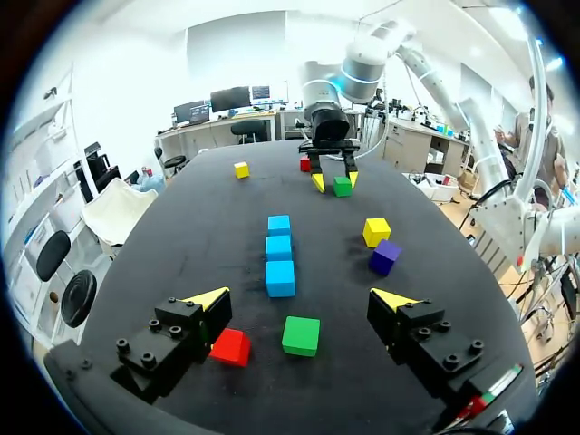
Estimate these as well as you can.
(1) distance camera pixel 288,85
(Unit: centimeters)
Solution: 242.9 cm
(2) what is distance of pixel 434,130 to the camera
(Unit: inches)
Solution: 71.6 in
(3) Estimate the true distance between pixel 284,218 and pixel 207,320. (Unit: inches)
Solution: 8.2 in
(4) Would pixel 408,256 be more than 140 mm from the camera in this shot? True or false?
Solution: true
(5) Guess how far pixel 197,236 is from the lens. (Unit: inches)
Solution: 11.4 in
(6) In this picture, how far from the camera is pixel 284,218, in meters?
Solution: 0.276 m
